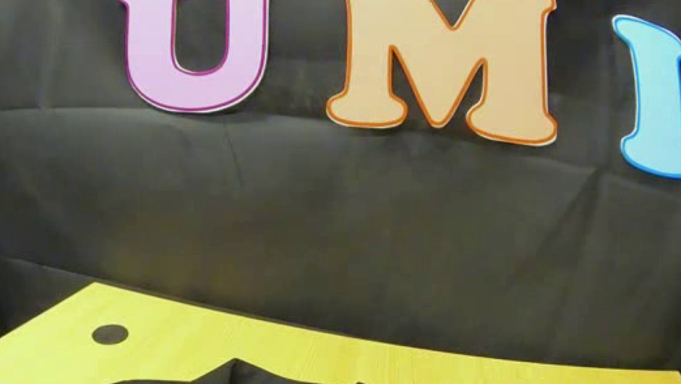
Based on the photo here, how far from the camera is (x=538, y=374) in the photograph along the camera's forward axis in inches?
22.27

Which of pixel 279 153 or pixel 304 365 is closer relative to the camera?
pixel 304 365

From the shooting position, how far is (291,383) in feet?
1.574

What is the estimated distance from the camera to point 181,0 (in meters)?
0.663

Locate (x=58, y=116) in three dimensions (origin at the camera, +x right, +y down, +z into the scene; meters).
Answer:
(-0.533, -0.200, 0.715)

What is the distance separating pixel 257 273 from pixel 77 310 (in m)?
0.321

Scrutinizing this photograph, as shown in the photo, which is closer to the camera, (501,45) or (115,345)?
(115,345)

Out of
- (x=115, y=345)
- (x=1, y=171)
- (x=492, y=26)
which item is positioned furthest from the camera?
(x=1, y=171)

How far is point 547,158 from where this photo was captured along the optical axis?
642 mm

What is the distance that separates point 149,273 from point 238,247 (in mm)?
188

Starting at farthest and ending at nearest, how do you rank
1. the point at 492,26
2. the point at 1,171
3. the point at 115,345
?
the point at 1,171 → the point at 492,26 → the point at 115,345

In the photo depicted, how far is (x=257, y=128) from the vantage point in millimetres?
681

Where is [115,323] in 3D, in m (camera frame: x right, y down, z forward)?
(-0.345, 0.224, 0.573)

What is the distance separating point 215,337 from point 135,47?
0.589 metres

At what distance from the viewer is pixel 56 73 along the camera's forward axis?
705mm

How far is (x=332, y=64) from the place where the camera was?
65.6cm

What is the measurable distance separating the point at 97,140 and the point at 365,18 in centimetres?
53.2

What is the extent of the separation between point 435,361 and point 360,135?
1.301 feet

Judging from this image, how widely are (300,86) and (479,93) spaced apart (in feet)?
0.912

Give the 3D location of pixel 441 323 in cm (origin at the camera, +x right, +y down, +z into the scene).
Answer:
(18.1, 23.6, 69.0)

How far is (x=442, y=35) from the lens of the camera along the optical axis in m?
0.629

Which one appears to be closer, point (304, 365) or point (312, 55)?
point (304, 365)

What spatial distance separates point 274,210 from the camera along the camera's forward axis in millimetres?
699
